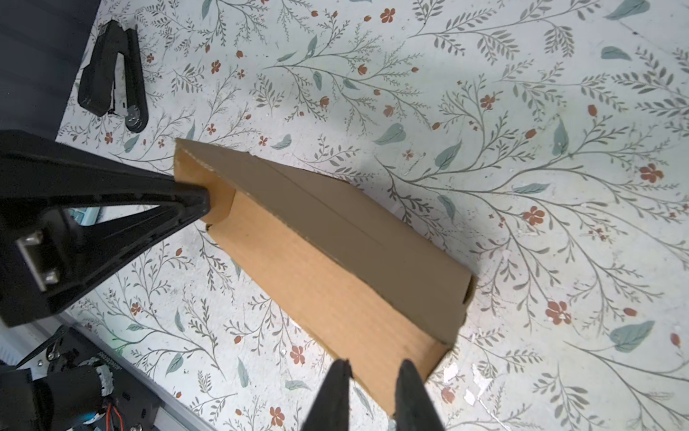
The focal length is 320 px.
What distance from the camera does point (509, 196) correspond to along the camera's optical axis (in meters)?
0.273

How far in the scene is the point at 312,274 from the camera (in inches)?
6.94

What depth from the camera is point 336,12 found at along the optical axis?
35.8cm

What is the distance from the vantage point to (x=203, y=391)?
1.299 ft

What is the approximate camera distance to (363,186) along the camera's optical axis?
0.331 m

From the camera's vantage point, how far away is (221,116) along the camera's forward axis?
0.417 metres

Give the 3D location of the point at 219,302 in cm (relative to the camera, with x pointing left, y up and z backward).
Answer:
(14.4, -9.4, -39.6)

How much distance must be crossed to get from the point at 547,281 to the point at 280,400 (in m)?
0.285

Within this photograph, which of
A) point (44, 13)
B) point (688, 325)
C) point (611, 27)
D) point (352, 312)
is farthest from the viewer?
point (44, 13)

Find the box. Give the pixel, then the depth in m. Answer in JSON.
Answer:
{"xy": [327, 272], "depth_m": 0.172}

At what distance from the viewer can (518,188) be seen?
271 millimetres

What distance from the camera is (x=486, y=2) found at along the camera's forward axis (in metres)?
0.290

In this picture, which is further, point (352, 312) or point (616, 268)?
point (616, 268)

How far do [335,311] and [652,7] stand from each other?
1.112 feet

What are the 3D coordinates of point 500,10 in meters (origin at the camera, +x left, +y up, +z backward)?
(-0.150, 0.185, -0.285)

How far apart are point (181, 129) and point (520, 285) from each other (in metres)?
0.440

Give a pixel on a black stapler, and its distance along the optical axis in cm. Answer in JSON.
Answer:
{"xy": [107, 75], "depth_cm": 43.9}

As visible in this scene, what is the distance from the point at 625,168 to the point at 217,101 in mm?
443

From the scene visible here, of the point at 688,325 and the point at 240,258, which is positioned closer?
the point at 240,258
